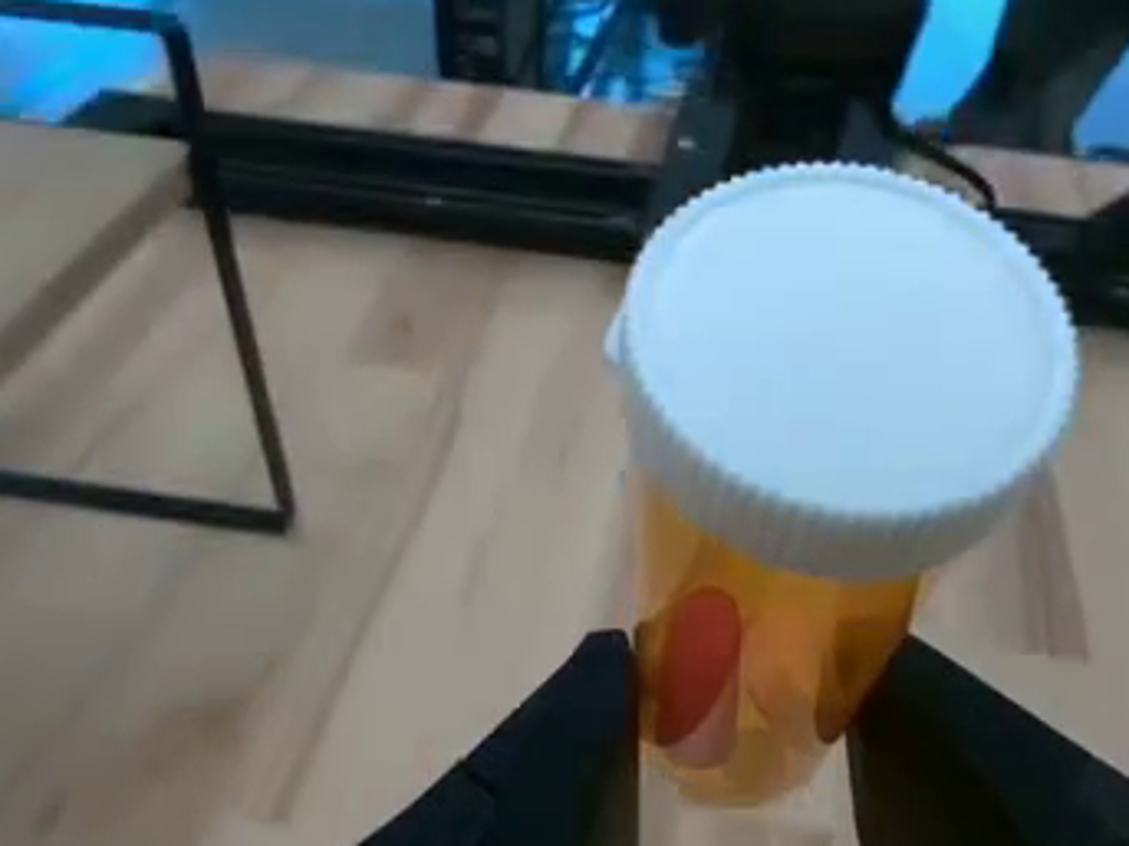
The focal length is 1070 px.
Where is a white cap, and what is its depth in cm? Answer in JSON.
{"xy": [840, 347], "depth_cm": 5.9}
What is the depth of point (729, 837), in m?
0.308
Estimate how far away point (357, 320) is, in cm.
48.5
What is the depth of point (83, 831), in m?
0.297
